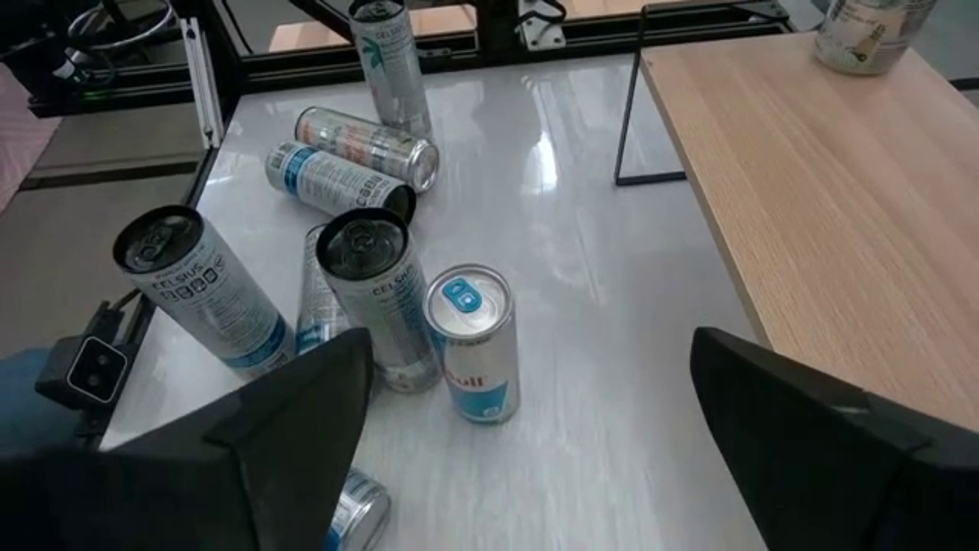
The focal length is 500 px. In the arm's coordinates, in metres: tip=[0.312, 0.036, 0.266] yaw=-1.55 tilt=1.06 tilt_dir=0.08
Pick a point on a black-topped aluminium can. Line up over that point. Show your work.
Black-topped aluminium can: pixel (175, 257)
Going straight down, the gripper lands: below the image
Offset right in the image ~ -0.208 m
Offset up in the image ~ 0.136 m
Image right, in the arm's axes = (cos(yaw), sin(yaw)) = (cos(-1.55), sin(-1.55)) = (0.021, -1.000)
Image up, in the arm's axes = (-sin(yaw), cos(yaw)) = (1.000, 0.021)
Move = offset right * image right + offset up * image up = -0.208 * (0.021, -1.000) + 0.136 * (1.000, 0.021) = (0.132, 0.211) m
Target = tip + move = (0.312, 0.036) + (0.132, 0.211) = (0.444, 0.247) m
Length of the move = sqrt(0.132**2 + 0.211**2) = 0.249 m
Already lined up (within 0.02 m)? 0.249 >= 0.02, so no
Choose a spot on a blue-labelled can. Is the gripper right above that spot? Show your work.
Blue-labelled can: pixel (470, 308)
Going straight down, the gripper lands: below the image
Offset right in the image ~ -0.035 m
Offset up in the image ~ 0.108 m
Image right, in the arm's axes = (cos(yaw), sin(yaw)) = (cos(-1.55), sin(-1.55)) = (0.021, -1.000)
Image up, in the arm's axes = (-sin(yaw), cos(yaw)) = (1.000, 0.021)
Move = offset right * image right + offset up * image up = -0.035 * (0.021, -1.000) + 0.108 * (1.000, 0.021) = (0.107, 0.037) m
Target = tip + move = (0.312, 0.036) + (0.107, 0.037) = (0.419, 0.073) m
Length of the move = sqrt(0.107**2 + 0.037**2) = 0.113 m
Lined up (within 0.02 m)? 0.113 >= 0.02, so no
